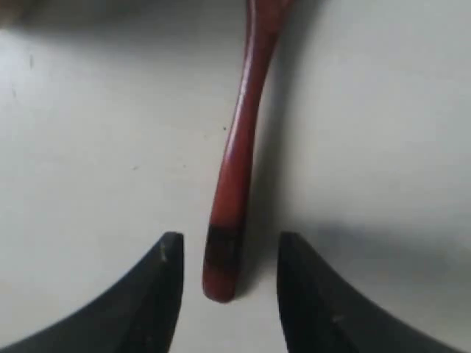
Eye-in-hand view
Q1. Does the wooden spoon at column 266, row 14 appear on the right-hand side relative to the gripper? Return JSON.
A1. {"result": true}

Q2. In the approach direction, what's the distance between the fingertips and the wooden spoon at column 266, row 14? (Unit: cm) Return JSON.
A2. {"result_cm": 1.7}

